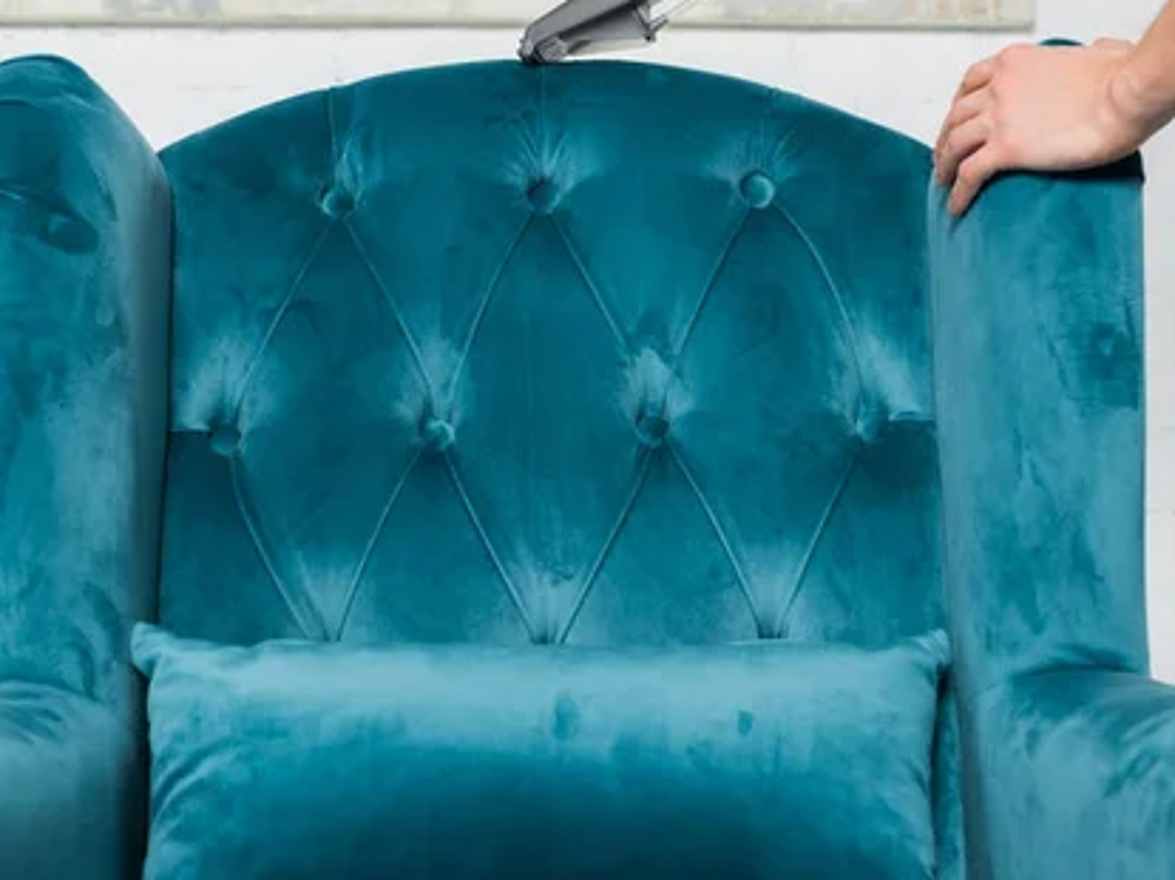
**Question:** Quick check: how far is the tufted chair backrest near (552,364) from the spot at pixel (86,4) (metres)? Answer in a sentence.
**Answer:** The real-world distance between the tufted chair backrest near (552,364) and the spot at pixel (86,4) is approximately 0.56 meters.

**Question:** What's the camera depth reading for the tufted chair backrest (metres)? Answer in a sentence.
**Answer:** From the lens, the tufted chair backrest is about 2.04 meters away.

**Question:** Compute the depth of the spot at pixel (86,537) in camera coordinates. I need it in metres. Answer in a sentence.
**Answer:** Relative to the camera, the spot at pixel (86,537) sits at a depth of 1.86 meters.

